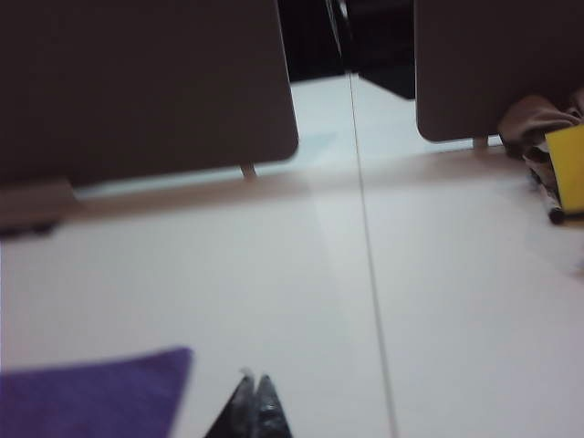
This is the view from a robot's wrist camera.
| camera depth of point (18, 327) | 491 millimeters. |
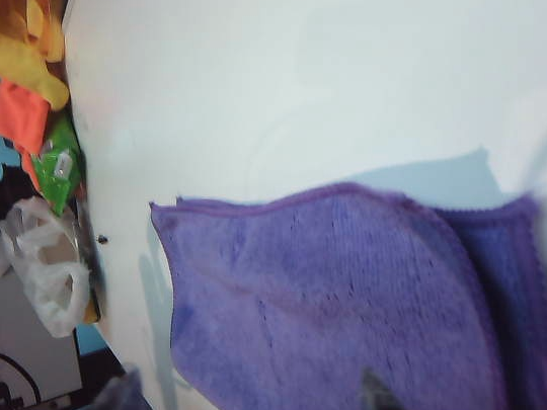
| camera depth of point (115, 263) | 682 millimeters. |
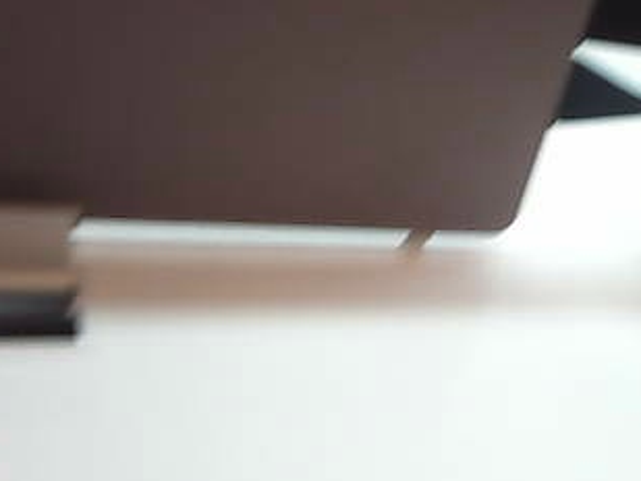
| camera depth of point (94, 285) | 794 millimeters. |
